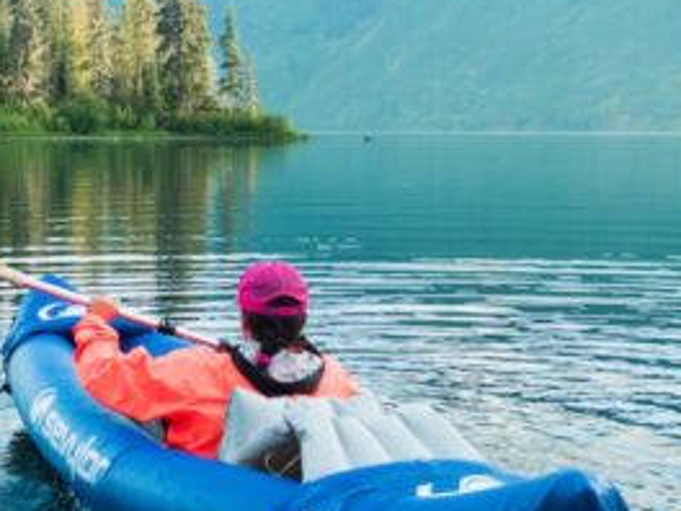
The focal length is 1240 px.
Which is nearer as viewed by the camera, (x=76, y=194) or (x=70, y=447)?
(x=70, y=447)

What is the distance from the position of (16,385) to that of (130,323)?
136 cm

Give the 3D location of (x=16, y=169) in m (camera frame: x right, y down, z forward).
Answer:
(-12.84, -3.48, 48.30)

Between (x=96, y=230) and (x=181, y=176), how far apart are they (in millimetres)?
20109

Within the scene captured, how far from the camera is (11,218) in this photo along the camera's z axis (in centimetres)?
2854

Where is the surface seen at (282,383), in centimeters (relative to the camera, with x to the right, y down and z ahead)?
(-35, 76, 744)

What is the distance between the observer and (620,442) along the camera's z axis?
1080cm

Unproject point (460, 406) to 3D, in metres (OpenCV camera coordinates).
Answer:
(1.07, 1.40, 11.84)

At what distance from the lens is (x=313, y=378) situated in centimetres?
750

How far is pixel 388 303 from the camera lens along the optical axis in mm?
17850

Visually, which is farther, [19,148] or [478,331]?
[19,148]

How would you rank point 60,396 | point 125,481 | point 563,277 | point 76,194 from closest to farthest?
point 125,481 → point 60,396 → point 563,277 → point 76,194

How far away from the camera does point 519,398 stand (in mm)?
12216

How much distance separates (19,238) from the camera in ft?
80.1

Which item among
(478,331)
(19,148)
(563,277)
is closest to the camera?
(478,331)

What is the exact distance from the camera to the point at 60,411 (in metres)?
8.78

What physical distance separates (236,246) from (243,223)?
4.97 metres

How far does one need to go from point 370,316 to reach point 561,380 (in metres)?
4.13

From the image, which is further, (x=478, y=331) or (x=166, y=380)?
(x=478, y=331)

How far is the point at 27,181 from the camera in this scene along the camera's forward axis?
4074 centimetres

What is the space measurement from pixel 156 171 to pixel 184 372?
137 feet

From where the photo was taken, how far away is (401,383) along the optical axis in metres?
12.8

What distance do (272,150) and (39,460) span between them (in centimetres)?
6929
